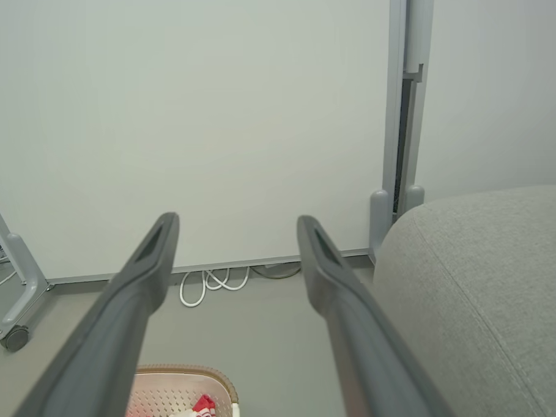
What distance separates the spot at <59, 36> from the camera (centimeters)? 51.1 cm
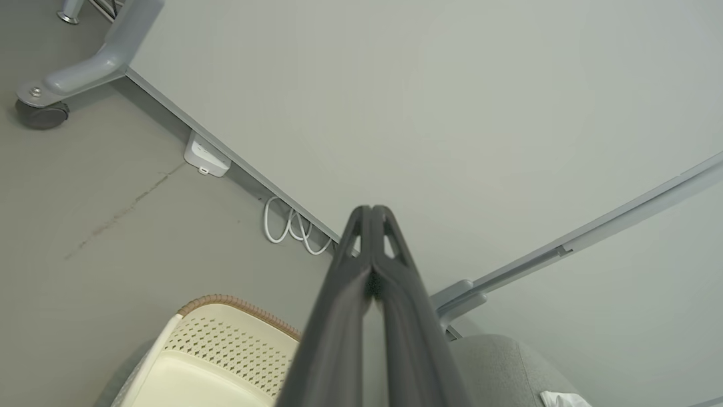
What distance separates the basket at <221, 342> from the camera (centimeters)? 49.5 cm
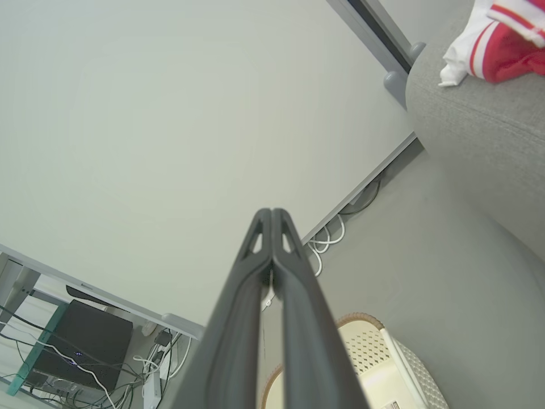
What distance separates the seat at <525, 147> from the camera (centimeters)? 20.5 cm
